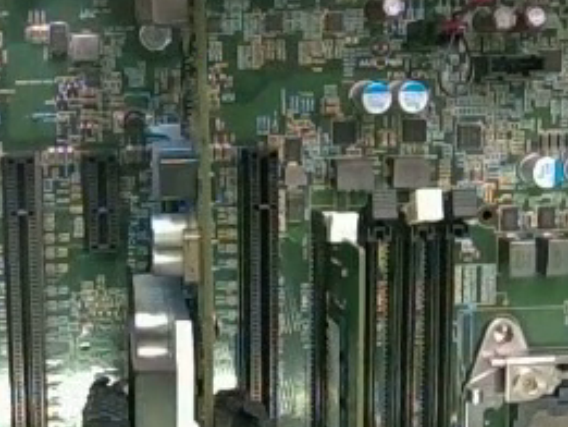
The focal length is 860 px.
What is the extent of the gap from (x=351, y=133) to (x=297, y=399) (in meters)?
0.073

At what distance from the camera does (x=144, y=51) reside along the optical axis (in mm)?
218

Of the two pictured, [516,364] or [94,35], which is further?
[516,364]

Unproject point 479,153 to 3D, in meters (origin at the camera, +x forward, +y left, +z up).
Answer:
(0.241, -0.051, 0.016)

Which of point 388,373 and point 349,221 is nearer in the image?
point 349,221

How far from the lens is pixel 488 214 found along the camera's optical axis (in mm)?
244

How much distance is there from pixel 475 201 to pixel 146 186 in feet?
0.272

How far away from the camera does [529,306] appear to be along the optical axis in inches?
9.84

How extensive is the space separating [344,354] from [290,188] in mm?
46

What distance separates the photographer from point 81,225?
0.222 meters

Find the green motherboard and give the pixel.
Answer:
(455, 55)

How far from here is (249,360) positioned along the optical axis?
9.22 inches

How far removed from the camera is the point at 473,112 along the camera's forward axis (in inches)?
9.39

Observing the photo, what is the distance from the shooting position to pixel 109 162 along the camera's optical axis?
0.220 metres

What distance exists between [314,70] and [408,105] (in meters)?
0.026

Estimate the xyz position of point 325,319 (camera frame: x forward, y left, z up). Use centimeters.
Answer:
(23.7, -1.0, -2.8)

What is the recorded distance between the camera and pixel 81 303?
0.738 feet
